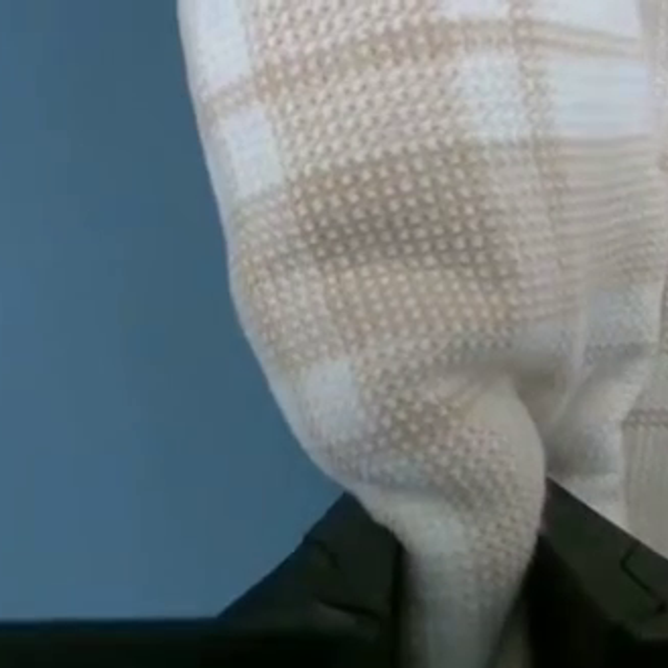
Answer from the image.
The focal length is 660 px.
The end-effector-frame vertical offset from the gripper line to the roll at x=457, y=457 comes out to 2.1 cm up.
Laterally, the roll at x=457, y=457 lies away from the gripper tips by 0.4 cm to the left.
